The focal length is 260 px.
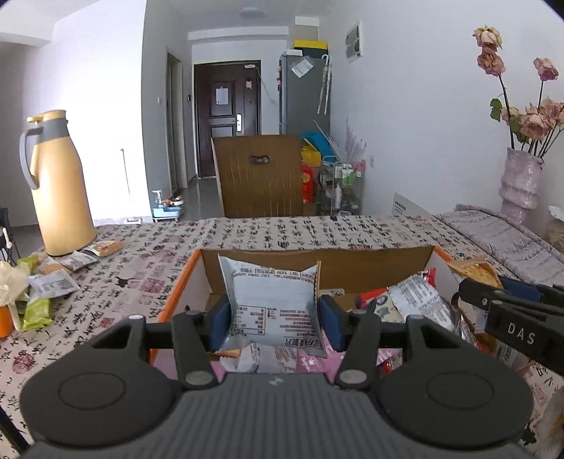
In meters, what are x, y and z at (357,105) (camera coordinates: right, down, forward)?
(0.674, -1.094, 1.937)

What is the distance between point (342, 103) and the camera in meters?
2.323

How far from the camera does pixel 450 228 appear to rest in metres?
0.560

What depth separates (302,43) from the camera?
2.494 metres

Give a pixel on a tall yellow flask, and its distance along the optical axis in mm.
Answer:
[58, 184], 389 mm

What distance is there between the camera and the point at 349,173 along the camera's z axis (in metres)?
1.835

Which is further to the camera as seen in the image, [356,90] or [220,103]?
[220,103]

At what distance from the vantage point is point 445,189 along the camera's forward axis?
1002 millimetres

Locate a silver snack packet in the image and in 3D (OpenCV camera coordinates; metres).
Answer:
(271, 300), at (-0.003, 0.034, 0.136)

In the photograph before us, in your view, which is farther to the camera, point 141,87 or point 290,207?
point 141,87

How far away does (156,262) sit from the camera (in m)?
0.422

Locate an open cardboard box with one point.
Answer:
(317, 259)

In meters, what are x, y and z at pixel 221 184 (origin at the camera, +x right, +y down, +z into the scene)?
(-0.229, -0.210, 1.049)

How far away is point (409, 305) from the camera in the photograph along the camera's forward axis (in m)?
0.214

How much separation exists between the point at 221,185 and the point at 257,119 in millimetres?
3728

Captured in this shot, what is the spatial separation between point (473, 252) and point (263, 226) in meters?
0.466

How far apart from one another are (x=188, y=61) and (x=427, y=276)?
4.753 meters

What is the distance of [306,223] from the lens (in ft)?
1.923

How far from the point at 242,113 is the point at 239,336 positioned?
469.7 cm
